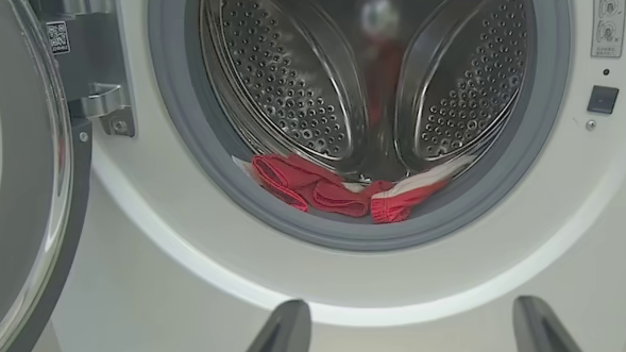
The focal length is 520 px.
> Could you tell me how far apart the surface at (98, 113) and the clothes @ (343, 190) really are?
[1] 0.099 m
[2] 0.198 m
[3] 0.050 m
2
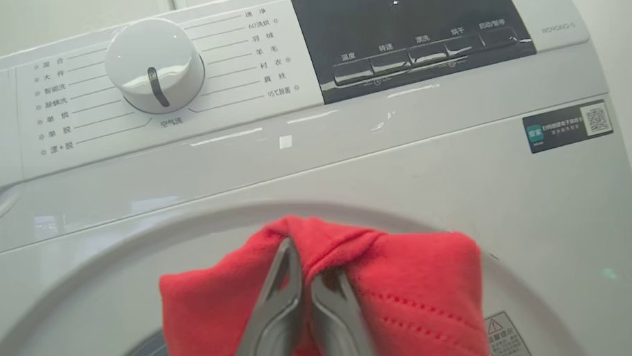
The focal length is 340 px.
> Could you tell me how far apart the dial @ (154, 63) and the surface at (542, 258) really are?
[1] 0.540 m
[2] 0.241 m
[3] 0.361 m
2
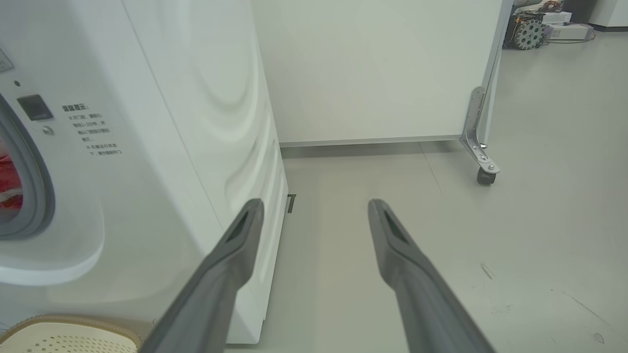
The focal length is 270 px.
> Could you tell me how far apart the black bin @ (581, 3) and the caster wheel @ (485, 174) really are?
[1] 1.230 m
[2] 2.676 m
2
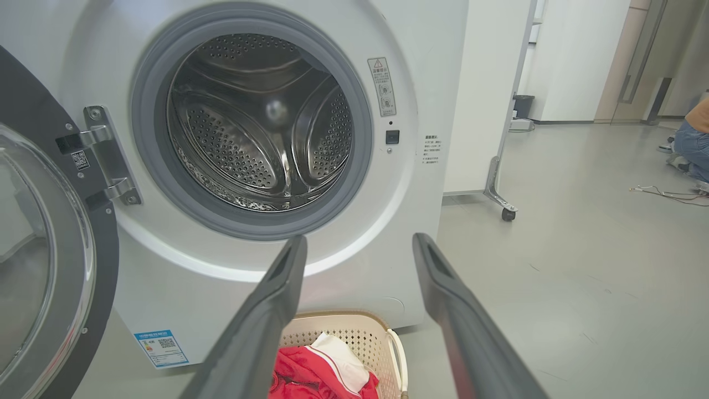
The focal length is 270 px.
> Could you tell me how far apart the surface at (358, 134) and the surface at (425, 197) really are?
[1] 0.151 m
[2] 0.076 m
1
